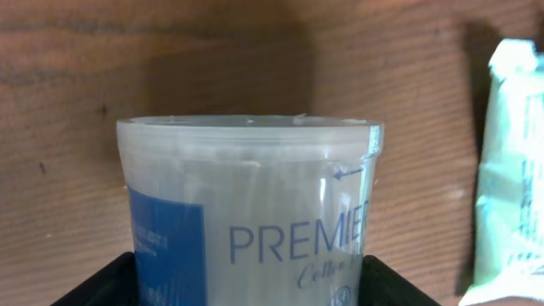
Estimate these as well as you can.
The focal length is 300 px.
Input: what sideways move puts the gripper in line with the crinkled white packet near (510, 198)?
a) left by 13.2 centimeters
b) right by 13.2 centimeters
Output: b
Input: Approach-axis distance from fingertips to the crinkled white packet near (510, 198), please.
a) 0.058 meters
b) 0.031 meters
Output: a
